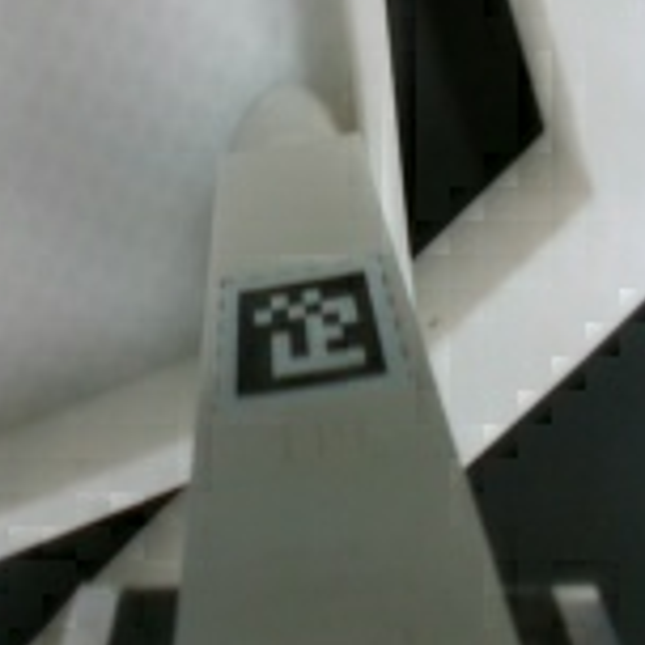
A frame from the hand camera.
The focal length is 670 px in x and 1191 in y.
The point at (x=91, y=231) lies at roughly 6.8 in from the camera.
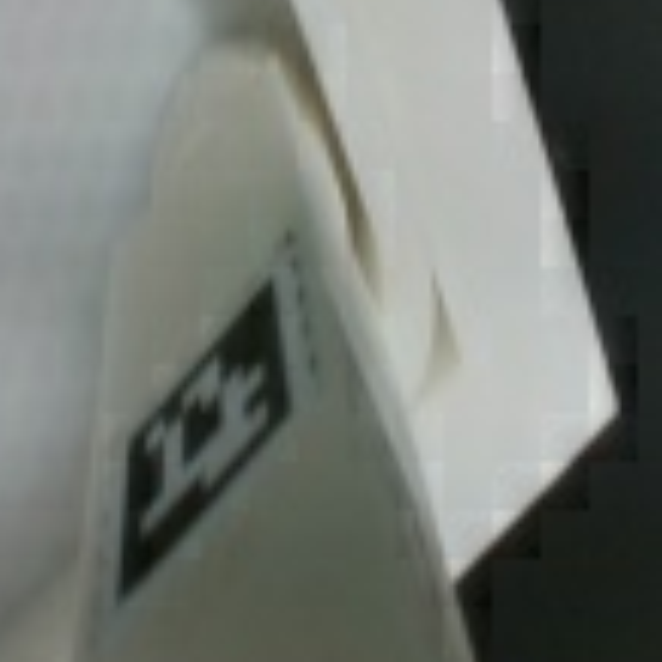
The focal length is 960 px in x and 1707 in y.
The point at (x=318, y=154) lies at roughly 6.2 in from the camera.
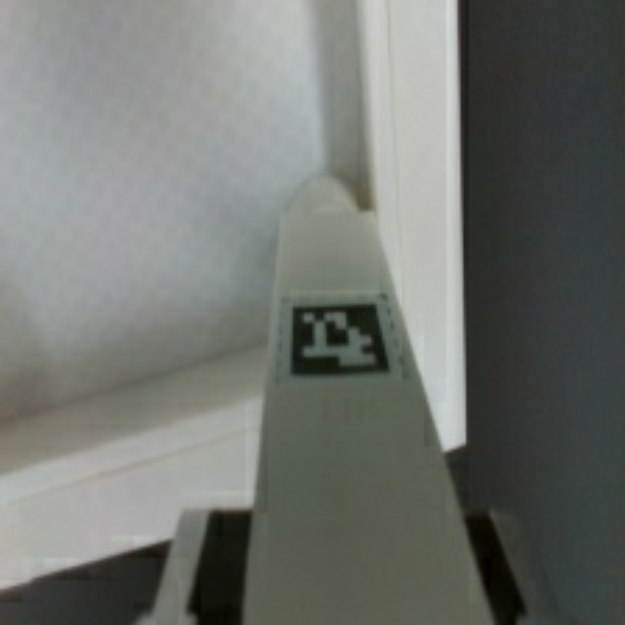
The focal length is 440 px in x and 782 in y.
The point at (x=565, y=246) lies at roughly 7.3 in from the camera.
